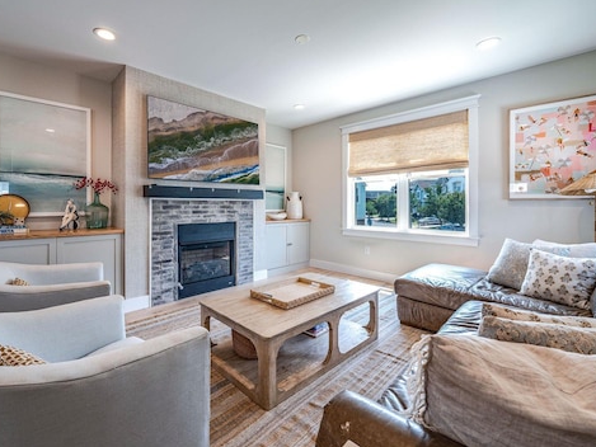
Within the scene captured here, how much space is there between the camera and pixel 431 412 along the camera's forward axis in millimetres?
737

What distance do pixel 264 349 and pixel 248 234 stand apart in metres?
2.55

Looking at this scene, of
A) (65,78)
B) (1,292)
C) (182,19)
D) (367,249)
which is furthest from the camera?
(367,249)

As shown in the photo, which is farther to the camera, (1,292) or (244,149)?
(244,149)

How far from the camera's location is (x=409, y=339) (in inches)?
97.2

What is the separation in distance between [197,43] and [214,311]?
2314mm

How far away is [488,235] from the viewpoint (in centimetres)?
346

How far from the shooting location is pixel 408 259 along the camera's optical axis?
3999mm

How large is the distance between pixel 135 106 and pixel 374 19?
2403 mm

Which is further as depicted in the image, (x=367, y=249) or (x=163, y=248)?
(x=367, y=249)

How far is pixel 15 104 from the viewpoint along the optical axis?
94.4 inches

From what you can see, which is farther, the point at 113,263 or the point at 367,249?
the point at 367,249

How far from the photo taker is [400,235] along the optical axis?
404 cm

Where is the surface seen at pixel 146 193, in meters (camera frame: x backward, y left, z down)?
(-2.83, 1.66, -0.33)

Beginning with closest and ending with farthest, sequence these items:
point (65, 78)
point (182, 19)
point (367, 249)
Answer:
1. point (182, 19)
2. point (65, 78)
3. point (367, 249)

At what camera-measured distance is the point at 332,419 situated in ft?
2.93

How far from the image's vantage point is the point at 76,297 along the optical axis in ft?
5.04

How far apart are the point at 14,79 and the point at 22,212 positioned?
132 centimetres

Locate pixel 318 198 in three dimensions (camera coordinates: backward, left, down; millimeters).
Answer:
(-4892, -300, -438)

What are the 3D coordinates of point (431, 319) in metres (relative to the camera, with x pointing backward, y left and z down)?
(-2.59, -1.13, 0.83)

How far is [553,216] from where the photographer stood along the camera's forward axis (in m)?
3.09

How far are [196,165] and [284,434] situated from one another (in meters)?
2.82

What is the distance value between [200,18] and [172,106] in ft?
3.90
